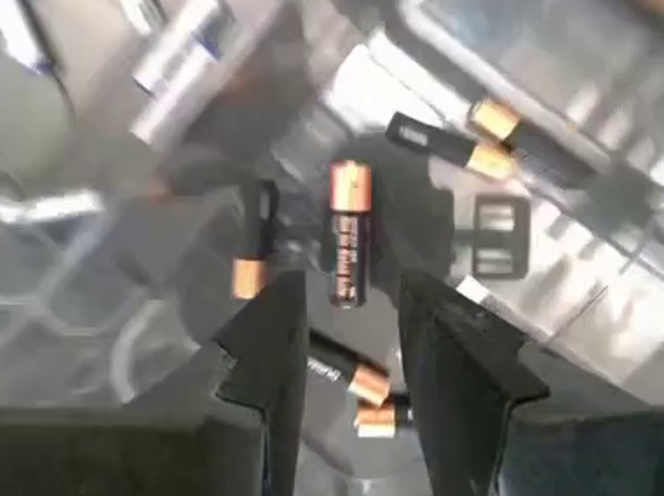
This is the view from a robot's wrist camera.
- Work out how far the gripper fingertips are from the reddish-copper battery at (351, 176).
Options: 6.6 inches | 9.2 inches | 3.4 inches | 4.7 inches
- 3.4 inches
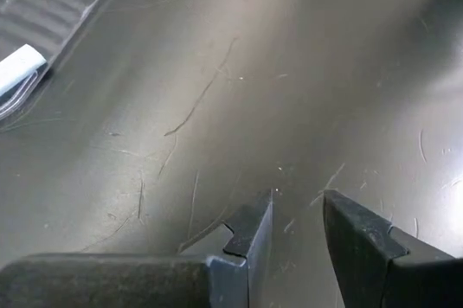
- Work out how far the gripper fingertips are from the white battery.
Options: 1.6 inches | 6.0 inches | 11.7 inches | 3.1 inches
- 6.0 inches
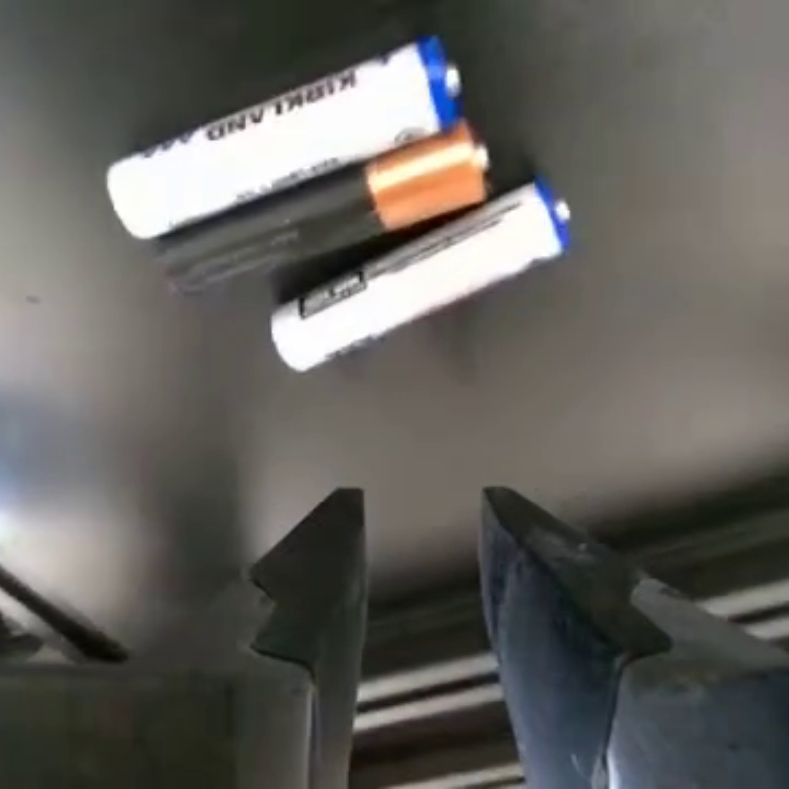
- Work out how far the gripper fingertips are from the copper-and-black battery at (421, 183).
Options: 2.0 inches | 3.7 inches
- 2.0 inches
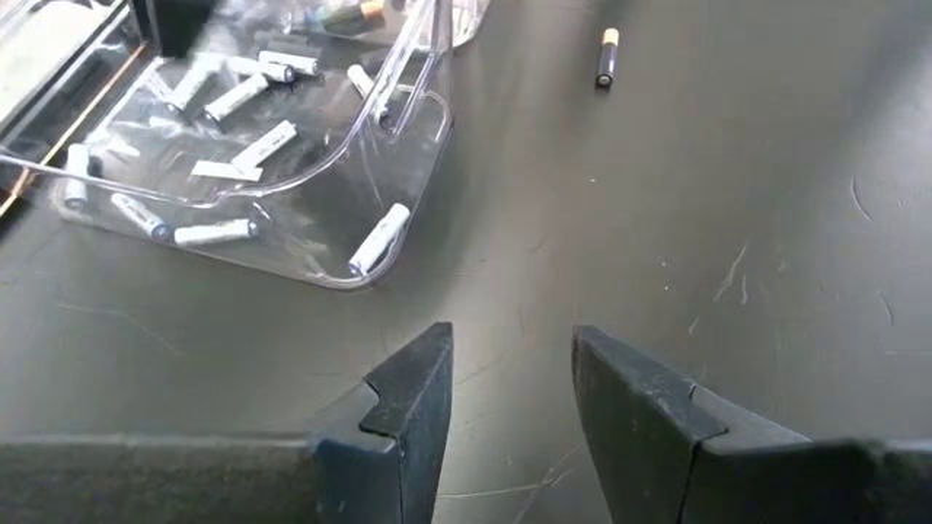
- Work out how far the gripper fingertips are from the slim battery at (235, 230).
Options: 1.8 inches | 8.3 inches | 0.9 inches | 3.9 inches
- 8.3 inches
